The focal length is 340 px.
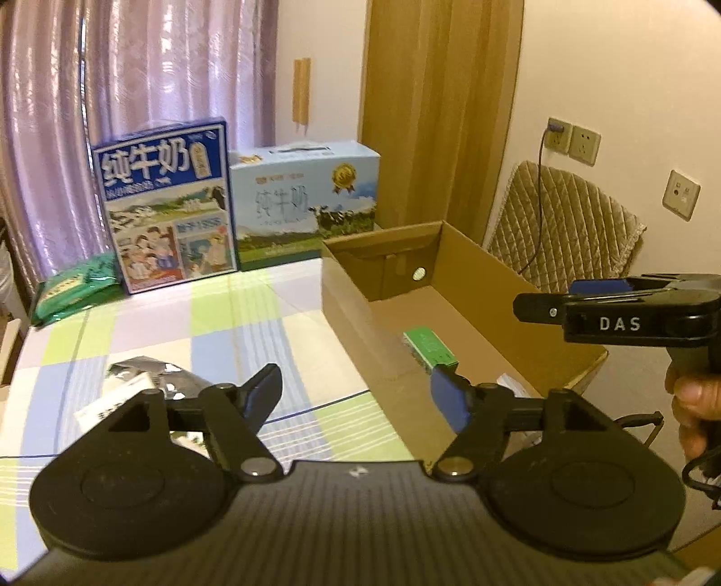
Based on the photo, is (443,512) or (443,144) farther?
(443,144)

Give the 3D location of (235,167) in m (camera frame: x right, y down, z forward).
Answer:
(-0.198, -0.196, 0.493)

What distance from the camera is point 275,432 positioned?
357mm

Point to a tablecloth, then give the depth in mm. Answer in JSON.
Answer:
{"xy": [216, 325], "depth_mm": 489}

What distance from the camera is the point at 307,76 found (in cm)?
87.3

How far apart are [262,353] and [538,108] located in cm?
93.2

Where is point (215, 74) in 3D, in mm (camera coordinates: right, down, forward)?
(-581, -877, 1079)

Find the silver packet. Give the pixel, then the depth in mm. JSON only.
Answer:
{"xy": [149, 377], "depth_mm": 304}

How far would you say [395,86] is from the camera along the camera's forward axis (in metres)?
0.658

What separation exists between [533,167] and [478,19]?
0.437m

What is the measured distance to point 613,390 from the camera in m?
0.728

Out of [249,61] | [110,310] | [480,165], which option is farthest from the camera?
[249,61]

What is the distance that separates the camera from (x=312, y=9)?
741 millimetres

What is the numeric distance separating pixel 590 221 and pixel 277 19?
134.6 centimetres

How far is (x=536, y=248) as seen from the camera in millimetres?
830

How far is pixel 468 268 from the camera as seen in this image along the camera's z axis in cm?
50.2

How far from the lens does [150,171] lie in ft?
1.400

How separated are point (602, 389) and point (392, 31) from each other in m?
1.084

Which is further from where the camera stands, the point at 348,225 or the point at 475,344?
the point at 348,225
